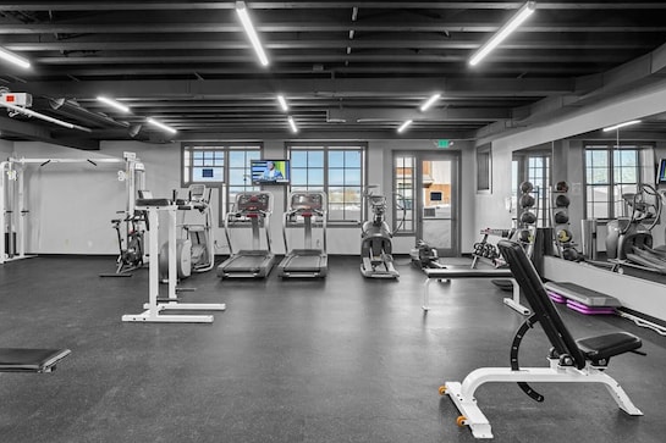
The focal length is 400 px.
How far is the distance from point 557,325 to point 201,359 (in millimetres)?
2706

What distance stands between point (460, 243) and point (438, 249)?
1.75ft

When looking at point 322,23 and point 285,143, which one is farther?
point 285,143

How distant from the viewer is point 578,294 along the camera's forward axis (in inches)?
200

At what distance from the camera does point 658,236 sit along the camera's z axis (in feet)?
18.7

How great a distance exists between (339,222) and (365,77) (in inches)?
187

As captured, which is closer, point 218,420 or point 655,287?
point 218,420

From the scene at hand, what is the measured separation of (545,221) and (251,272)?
197 inches

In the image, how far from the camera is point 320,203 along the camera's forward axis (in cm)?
800

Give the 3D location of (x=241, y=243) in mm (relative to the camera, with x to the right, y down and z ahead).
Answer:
(-2198, 517, 9638)

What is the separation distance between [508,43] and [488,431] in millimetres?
3720

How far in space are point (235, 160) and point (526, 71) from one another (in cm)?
658

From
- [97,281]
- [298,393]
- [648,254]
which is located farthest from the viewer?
[97,281]

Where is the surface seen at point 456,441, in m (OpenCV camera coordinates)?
(0.69, 1.23, 2.34)

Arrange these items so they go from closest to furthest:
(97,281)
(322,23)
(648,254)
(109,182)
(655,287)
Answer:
(322,23), (655,287), (648,254), (97,281), (109,182)

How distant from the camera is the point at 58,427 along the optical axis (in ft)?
7.89

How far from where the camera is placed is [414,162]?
9.80 m

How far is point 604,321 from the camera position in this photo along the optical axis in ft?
15.3

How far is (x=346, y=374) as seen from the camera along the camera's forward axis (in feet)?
10.4

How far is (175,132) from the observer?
8.67 m

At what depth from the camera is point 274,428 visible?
242 centimetres

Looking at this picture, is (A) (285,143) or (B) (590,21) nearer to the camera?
(B) (590,21)

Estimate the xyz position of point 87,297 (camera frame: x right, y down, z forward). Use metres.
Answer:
(-3.48, 1.07, 5.67)
